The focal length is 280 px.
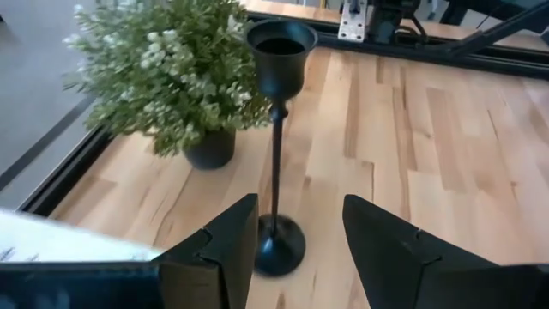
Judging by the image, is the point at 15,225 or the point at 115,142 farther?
the point at 115,142

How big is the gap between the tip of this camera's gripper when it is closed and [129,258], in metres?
0.106

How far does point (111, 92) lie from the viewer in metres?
0.228

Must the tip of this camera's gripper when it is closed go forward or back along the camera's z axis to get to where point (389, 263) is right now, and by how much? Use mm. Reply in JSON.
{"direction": "back", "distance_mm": 38}

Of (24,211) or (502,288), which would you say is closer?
(502,288)

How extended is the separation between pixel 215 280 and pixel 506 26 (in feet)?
2.060

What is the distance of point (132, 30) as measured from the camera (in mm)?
200

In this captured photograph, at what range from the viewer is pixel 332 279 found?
10.96 inches

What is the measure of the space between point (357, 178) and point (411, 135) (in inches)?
4.95

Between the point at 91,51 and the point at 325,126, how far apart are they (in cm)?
29.9

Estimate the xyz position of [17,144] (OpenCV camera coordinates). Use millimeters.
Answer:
(-1350, -67, 1431)

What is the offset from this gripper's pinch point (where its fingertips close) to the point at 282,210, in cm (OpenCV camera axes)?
(-0.3, 4.3, 21.6)

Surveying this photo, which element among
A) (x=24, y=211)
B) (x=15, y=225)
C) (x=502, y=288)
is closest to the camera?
(x=502, y=288)

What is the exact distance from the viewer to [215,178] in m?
0.352

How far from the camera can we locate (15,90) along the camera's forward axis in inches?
66.83

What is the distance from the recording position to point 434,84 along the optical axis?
493mm

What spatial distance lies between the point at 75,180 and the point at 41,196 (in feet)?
0.122

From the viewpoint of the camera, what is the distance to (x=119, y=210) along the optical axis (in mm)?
319

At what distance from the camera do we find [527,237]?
1.028ft

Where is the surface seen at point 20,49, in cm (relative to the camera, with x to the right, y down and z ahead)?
(-184.4, -77.6, 197.7)

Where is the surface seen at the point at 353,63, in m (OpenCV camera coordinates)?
(0.146, -0.178, 0.528)

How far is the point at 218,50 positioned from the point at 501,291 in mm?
225

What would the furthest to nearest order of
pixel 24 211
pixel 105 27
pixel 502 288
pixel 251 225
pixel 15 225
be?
pixel 24 211 → pixel 105 27 → pixel 15 225 → pixel 251 225 → pixel 502 288

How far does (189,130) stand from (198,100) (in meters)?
0.026

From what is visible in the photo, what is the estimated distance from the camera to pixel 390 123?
42.6 centimetres

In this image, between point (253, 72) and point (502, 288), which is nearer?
point (502, 288)

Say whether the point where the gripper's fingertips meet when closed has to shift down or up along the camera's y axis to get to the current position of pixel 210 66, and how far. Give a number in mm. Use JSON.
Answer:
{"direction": "up", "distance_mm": 92}
